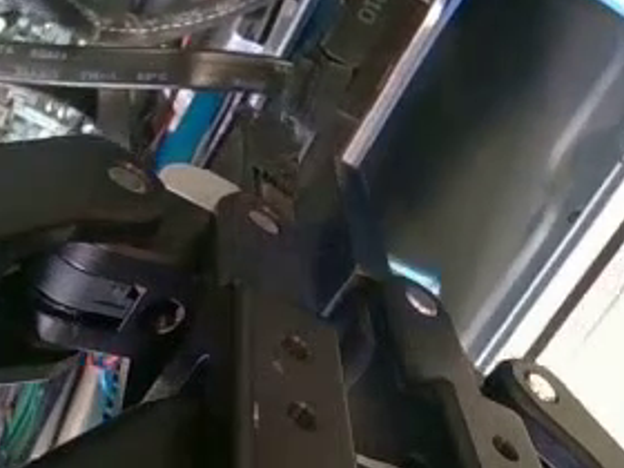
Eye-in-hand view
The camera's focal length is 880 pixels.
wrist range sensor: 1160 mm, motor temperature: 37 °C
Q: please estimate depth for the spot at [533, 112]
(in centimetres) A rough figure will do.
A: approximately 23 cm
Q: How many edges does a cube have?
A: A cube has 12 edges.
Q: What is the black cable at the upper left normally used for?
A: Carrying power or signals
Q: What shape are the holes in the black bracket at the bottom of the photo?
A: The holes are round.
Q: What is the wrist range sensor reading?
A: 1160 mm
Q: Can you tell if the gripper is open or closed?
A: It's hard to tell, because its dark parts overlap and the fingertips aren't clear.
